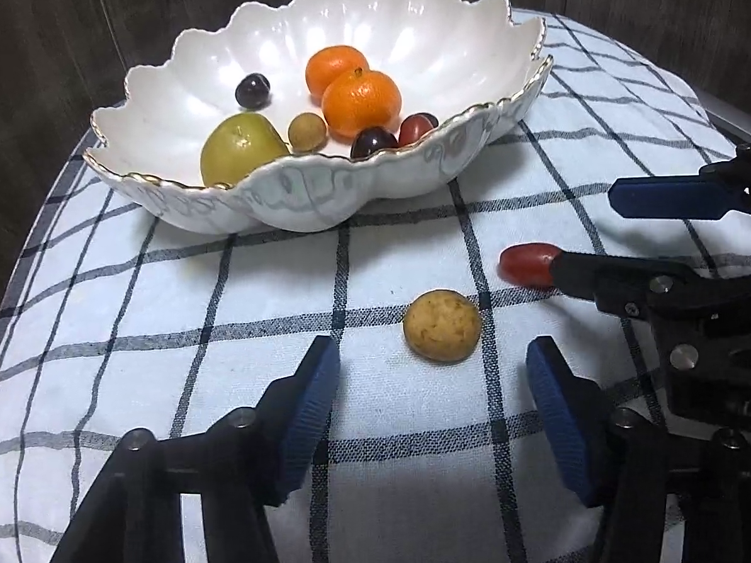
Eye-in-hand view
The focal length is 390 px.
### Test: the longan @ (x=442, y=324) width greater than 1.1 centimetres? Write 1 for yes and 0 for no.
1

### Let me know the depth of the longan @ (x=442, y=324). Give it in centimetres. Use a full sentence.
Looking through the camera, the longan @ (x=442, y=324) is about 12.8 centimetres away.

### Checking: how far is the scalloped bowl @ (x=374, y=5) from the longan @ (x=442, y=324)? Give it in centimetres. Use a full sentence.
Taking depth into account, the scalloped bowl @ (x=374, y=5) and the longan @ (x=442, y=324) are 28.7 centimetres apart.

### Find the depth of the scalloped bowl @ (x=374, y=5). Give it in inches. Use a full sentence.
The camera sees the scalloped bowl @ (x=374, y=5) at a depth of 11.3 inches.

